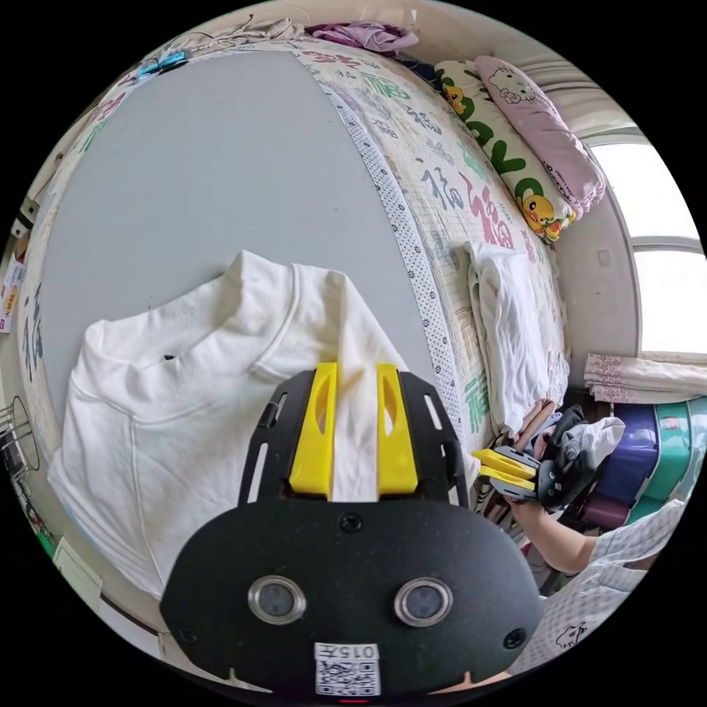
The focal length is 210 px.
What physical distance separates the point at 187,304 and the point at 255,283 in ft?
0.19

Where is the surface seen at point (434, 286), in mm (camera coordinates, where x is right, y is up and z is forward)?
(108, 103, 267)

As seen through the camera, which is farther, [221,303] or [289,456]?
[221,303]

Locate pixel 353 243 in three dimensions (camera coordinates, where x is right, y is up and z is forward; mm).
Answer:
(-4, 129, 207)

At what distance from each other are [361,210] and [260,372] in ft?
0.70

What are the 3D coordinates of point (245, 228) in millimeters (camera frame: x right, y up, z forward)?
(-106, 124, 155)

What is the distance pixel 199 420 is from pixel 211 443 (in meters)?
0.02

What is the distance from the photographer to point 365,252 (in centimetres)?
21.5

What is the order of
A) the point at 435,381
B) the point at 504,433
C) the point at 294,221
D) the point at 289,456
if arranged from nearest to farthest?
the point at 289,456
the point at 294,221
the point at 435,381
the point at 504,433

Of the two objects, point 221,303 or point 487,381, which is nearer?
point 221,303

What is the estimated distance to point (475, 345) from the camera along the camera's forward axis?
12.35 inches

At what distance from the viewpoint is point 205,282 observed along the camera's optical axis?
0.14 meters

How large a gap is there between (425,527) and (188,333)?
18.6cm

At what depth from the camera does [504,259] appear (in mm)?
286

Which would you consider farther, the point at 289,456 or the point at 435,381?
the point at 435,381

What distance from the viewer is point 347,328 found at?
0.605ft

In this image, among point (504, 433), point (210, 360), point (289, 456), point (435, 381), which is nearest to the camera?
point (289, 456)

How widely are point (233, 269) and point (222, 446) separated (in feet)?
0.47

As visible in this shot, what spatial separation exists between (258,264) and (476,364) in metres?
0.34

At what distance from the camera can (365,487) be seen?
0.20 meters

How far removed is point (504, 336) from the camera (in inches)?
11.94

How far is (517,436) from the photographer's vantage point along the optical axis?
35.2 cm

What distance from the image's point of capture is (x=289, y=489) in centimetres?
6.2
